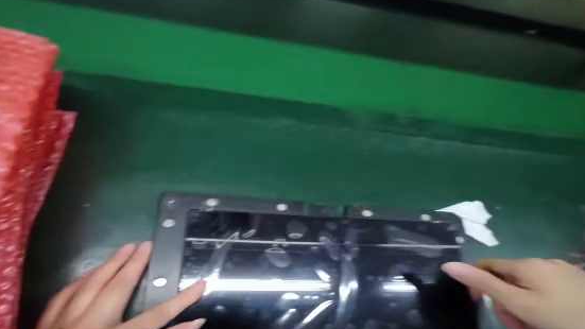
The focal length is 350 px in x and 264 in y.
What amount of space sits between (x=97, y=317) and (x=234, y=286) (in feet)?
0.31

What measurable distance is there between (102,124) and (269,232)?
206 millimetres

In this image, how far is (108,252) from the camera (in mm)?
258

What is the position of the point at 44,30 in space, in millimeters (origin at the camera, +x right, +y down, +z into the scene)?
(-264, -185, 389)

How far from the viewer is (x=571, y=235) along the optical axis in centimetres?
41.3

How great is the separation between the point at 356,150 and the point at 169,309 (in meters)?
0.26

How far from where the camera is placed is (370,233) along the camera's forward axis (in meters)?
0.30

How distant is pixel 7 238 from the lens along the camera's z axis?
0.18 m

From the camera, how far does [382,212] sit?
0.34m

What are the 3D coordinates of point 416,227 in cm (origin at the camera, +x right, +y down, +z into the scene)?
(10.8, 7.5, 31.4)

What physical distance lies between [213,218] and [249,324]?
0.360ft

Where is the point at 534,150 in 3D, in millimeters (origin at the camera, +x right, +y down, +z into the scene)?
(287, -18, 463)

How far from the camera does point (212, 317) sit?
0.735 ft

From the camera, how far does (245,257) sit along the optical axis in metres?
0.26

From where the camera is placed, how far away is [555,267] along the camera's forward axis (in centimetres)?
25.0

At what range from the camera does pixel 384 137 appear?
1.315 ft
